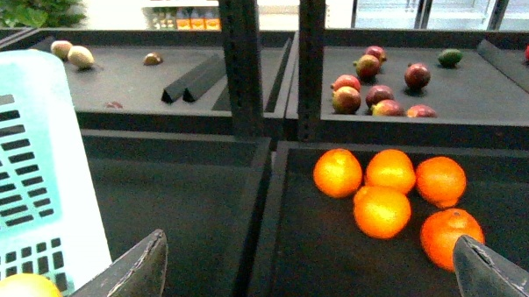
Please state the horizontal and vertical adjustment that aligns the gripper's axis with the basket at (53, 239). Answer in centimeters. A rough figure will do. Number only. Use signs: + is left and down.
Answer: 26, 19
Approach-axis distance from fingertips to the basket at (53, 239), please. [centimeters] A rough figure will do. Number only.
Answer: 21
